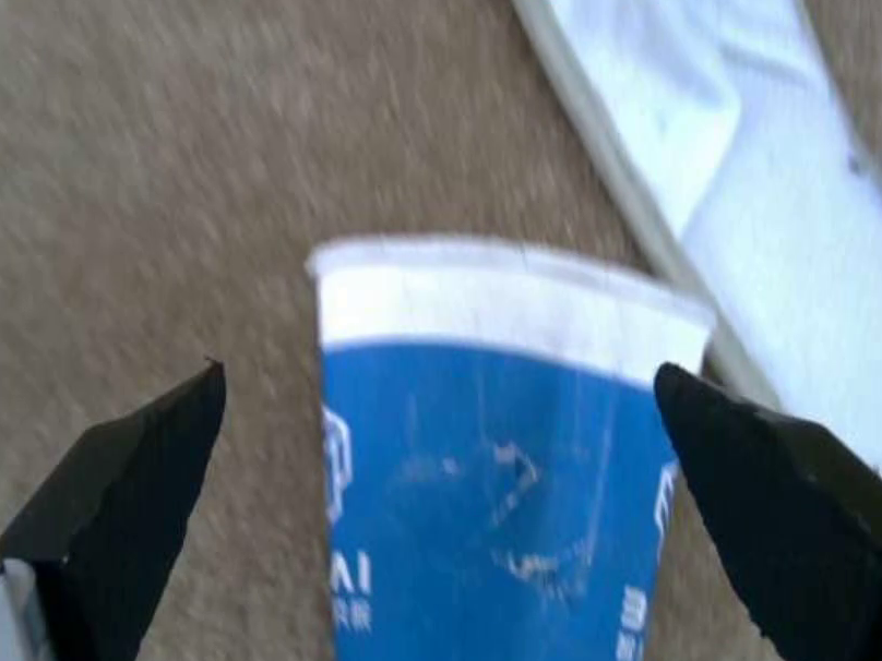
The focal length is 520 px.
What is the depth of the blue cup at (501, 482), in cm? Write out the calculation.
Actual span ~ 10.0 cm
Edge pixels: (325, 484), (674, 482)
Span in pixels = sqrt((674 - 325)**2 + (484 - 482)**2) = 349 px
Distance from the camera = focal length * actual span / span in pixels = 520 * 10.0 / 349 = 14.9 cm
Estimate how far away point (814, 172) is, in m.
0.164
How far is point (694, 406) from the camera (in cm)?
10.8
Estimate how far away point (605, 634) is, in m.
0.144
